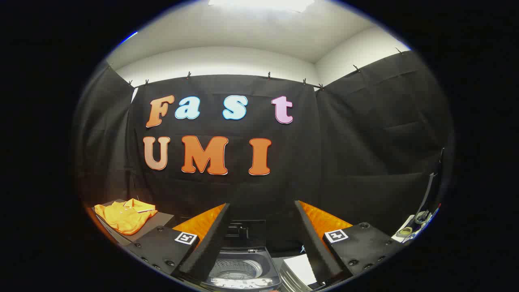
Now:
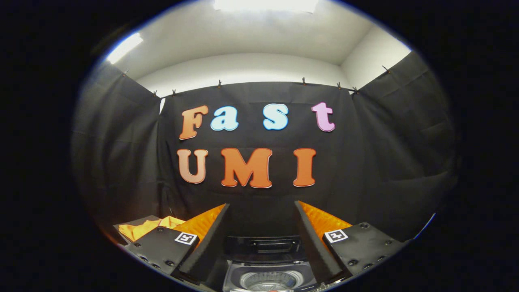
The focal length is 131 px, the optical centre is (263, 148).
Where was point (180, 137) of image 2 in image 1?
[146, 125]
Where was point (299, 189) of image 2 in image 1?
[254, 177]
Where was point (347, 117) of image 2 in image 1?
[307, 111]
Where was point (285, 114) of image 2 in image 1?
[244, 105]
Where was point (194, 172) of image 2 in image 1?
[158, 159]
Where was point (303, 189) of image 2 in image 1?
[258, 177]
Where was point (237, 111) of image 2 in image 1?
[200, 101]
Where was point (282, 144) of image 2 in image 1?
[239, 134]
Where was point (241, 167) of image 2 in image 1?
[200, 154]
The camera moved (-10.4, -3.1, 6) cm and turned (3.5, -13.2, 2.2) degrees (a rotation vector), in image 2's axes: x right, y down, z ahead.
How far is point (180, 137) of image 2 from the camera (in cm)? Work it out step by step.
In image 1: (146, 125)
Lens distortion: too large to triangulate
Depth by eye ~ 94.8 cm
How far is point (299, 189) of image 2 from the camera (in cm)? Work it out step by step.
In image 1: (254, 177)
Lens distortion: too large to triangulate
Depth by eye ~ 86.3 cm
